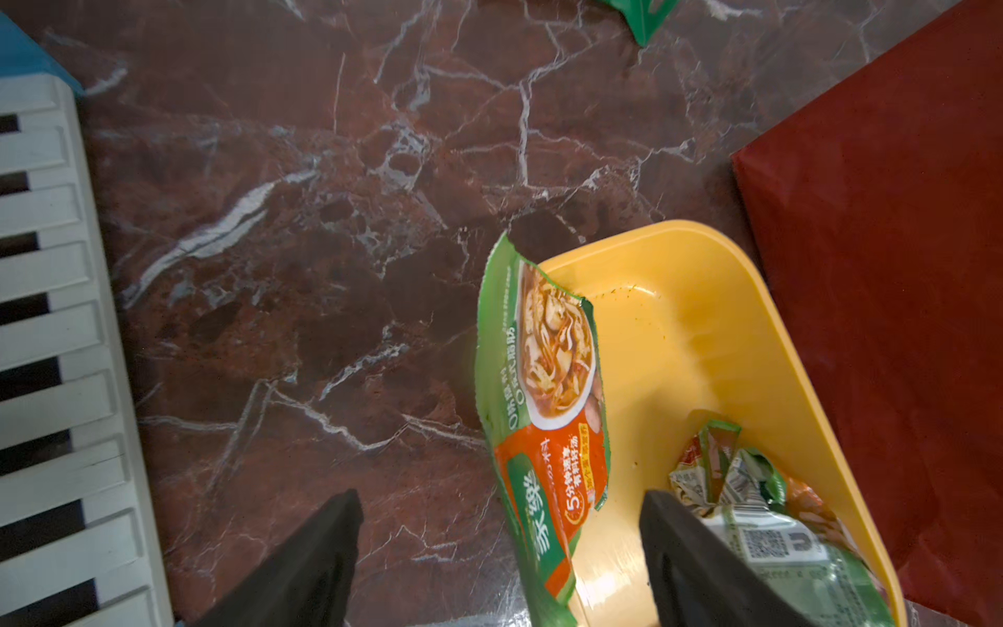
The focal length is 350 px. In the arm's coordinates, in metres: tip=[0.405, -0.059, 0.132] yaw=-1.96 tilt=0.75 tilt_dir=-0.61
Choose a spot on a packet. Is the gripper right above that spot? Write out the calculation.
Packet: pixel (541, 403)
Where the gripper would land: (460, 456)
Gap right in the image ~ 0.030 m
Gap up in the image ~ 0.027 m
Image right, in the arm's axes = (cos(yaw), sin(yaw)) = (cos(-1.96), sin(-1.96)) = (-0.379, -0.925)
Image up, in the arm's axes = (-sin(yaw), cos(yaw)) = (0.925, -0.379)
Move = gap right * image right + gap up * image up = 0.030 * (-0.379, -0.925) + 0.027 * (0.925, -0.379) = (0.014, -0.038) m
Target = tip + move = (0.405, -0.059) + (0.014, -0.038) = (0.419, -0.097) m
Distance to move = sqrt(0.014**2 + (-0.038)**2) = 0.040 m
Lined up (within 0.02 m)? 0.040 >= 0.02, so no
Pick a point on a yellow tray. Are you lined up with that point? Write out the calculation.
Yellow tray: pixel (695, 343)
Where the gripper would land: (460, 456)
Gap right in the image ~ 0.156 m
Gap up in the image ~ 0.065 m
Image right, in the arm's axes = (cos(yaw), sin(yaw)) = (cos(-1.96), sin(-1.96)) = (-0.379, -0.925)
Image up, in the arm's axes = (-sin(yaw), cos(yaw)) = (0.925, -0.379)
Move = gap right * image right + gap up * image up = 0.156 * (-0.379, -0.925) + 0.065 * (0.925, -0.379) = (0.001, -0.169) m
Target = tip + move = (0.405, -0.059) + (0.001, -0.169) = (0.406, -0.228) m
Distance to move = sqrt(0.001**2 + (-0.169)**2) = 0.169 m
Lined up (within 0.02 m)? 0.169 >= 0.02, so no
